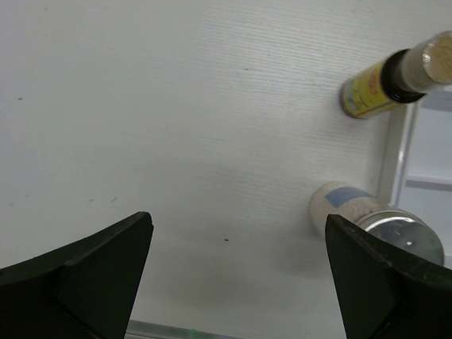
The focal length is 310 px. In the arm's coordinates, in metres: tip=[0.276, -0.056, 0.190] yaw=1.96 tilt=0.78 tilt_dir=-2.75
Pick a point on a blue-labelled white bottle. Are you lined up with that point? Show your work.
Blue-labelled white bottle: pixel (373, 222)
Where the gripper would land if it went straight down: (244, 183)
Error right in the image ≈ 0.079 m
Error up in the image ≈ -0.008 m
Image right, in the arm's axes = (cos(yaw), sin(yaw)) = (cos(1.96), sin(1.96)) = (-0.379, 0.925)
Image up, in the arm's axes = (-sin(yaw), cos(yaw)) = (-0.925, -0.379)
Move = error right × image right + error up × image up = 0.079 × (-0.379, 0.925) + (-0.008) × (-0.925, -0.379) = (-0.023, 0.076) m
Target = tip + move = (0.276, -0.056) + (-0.023, 0.076) = (0.253, 0.020) m
Distance to move = √((-0.023)² + 0.076²) = 0.079 m
Lined up (within 0.02 m)? 0.079 ≥ 0.02, so no
